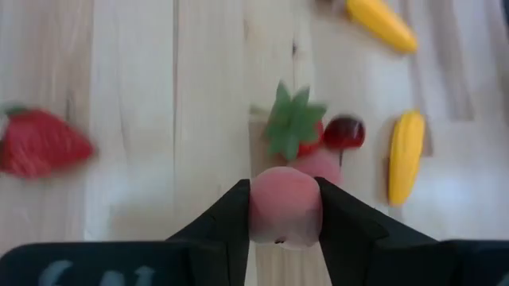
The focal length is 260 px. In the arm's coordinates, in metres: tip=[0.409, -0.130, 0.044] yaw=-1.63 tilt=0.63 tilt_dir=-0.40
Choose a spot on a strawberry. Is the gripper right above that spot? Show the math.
Strawberry: pixel (43, 147)
Going straight down, the gripper lands at: (280, 190)
Offset right in the picture ≈ -0.100 m
Offset up in the picture ≈ 0.019 m
Picture right, in the arm's axes = (cos(yaw), sin(yaw)) = (cos(-1.63), sin(-1.63)) = (-0.059, -0.998)
Picture up, in the arm's axes = (-sin(yaw), cos(yaw)) = (0.998, -0.059)
Move = offset right * picture right + offset up * picture up = -0.100 * (-0.059, -0.998) + 0.019 * (0.998, -0.059) = (0.025, 0.099) m
New position = tip + move = (0.409, -0.130) + (0.025, 0.099) = (0.434, -0.031) m
Length of the move = sqrt(0.025^2 + 0.099^2) = 0.102 m
Lined up (within 0.02 m)? 0.102 >= 0.02, so no
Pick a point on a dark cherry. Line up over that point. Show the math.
Dark cherry: pixel (345, 130)
Going straight down, the gripper lands at: (280, 190)
Offset right in the picture ≈ 0.048 m
Offset up in the picture ≈ 0.036 m
Picture right, in the arm's axes = (cos(yaw), sin(yaw)) = (cos(-1.63), sin(-1.63)) = (-0.059, -0.998)
Picture up, in the arm's axes = (-sin(yaw), cos(yaw)) = (0.998, -0.059)
Move = offset right * picture right + offset up * picture up = 0.048 * (-0.059, -0.998) + 0.036 * (0.998, -0.059) = (0.033, -0.050) m
New position = tip + move = (0.409, -0.130) + (0.033, -0.050) = (0.442, -0.180) m
Length of the move = sqrt(0.033^2 + (-0.050)^2) = 0.060 m
Lined up to begin with (within 0.02 m)? 0.060 >= 0.02, so no
